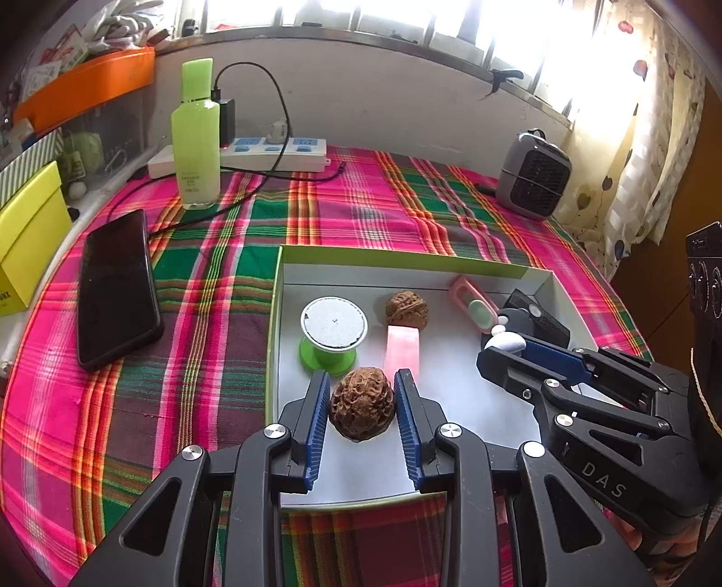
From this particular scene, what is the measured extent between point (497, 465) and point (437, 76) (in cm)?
59.1

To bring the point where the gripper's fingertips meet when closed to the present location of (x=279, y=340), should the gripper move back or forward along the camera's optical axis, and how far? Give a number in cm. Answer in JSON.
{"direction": "forward", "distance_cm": 2.9}

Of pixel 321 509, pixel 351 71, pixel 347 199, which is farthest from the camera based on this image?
pixel 351 71

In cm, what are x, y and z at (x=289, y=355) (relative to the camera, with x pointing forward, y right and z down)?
(15.6, -4.2, 2.8)

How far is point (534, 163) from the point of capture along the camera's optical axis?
0.309 meters

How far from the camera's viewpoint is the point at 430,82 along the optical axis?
0.393 meters

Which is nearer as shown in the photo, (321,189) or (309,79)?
(321,189)

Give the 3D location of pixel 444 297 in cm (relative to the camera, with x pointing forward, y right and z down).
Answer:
(21.2, 6.5, -0.8)

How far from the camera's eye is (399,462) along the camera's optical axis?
12.9cm

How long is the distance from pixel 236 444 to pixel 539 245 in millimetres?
404

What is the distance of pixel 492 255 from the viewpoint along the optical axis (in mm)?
274

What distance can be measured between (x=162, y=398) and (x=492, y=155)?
2.293ft

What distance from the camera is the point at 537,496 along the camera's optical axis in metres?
0.046

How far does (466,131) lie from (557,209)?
1.099 ft

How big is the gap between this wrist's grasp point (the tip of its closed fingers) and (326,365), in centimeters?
2.7

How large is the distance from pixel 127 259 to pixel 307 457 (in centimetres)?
21.2

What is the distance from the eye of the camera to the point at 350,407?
99 millimetres

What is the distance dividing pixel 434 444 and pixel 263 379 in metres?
0.105

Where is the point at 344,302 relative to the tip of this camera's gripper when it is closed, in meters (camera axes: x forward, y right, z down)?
(0.017, -0.009, -0.037)

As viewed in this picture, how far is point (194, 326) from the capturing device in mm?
157

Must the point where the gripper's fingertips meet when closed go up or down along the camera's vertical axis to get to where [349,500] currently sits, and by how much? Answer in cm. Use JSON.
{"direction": "down", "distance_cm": 6.0}

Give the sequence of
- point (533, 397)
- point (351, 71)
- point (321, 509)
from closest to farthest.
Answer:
1. point (321, 509)
2. point (533, 397)
3. point (351, 71)

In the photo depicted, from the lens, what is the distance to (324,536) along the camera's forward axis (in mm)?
98

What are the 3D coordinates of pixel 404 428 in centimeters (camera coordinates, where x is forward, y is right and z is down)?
(8.7, 1.5, 4.1)

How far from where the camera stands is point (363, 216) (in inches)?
10.32

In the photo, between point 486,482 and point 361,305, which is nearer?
point 486,482

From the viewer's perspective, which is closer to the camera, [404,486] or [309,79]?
[404,486]
